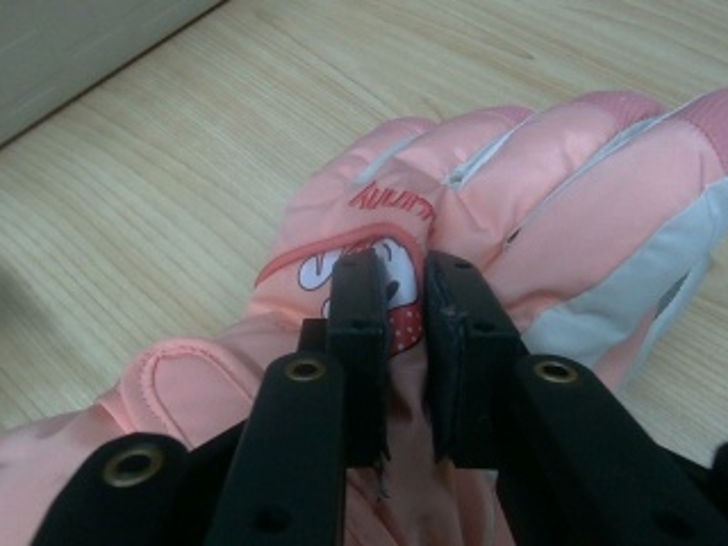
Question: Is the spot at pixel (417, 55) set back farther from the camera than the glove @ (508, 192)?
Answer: Yep

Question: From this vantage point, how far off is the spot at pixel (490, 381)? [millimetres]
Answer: Roughly 77 mm

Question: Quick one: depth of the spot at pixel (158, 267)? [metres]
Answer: Roughly 0.197 m

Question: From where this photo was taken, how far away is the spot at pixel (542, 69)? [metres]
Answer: Roughly 0.246 m

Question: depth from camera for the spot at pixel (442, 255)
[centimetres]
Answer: Roughly 10.2 cm

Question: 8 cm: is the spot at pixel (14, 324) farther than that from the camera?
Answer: Yep

